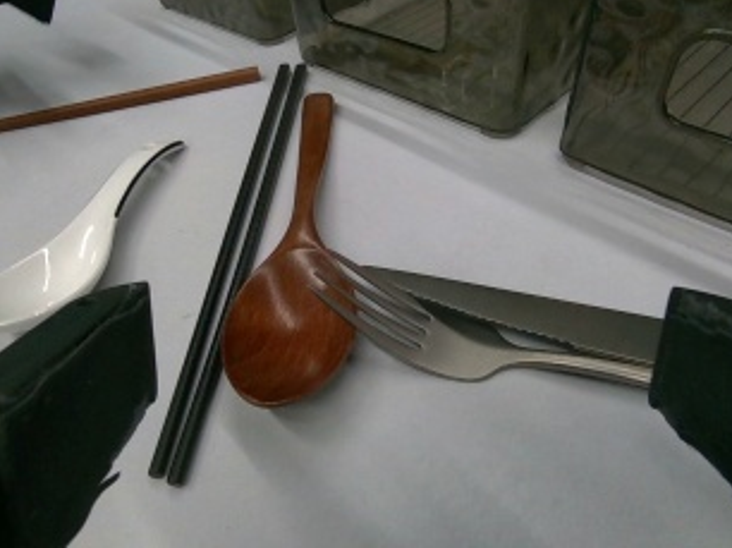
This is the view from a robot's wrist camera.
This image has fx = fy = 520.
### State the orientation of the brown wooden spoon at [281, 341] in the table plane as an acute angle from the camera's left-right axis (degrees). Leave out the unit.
85

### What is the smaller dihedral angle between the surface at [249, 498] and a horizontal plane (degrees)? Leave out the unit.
0

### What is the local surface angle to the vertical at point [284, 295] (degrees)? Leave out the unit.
82

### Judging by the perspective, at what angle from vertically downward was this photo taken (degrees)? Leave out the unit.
42

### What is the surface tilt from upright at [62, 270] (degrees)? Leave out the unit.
87

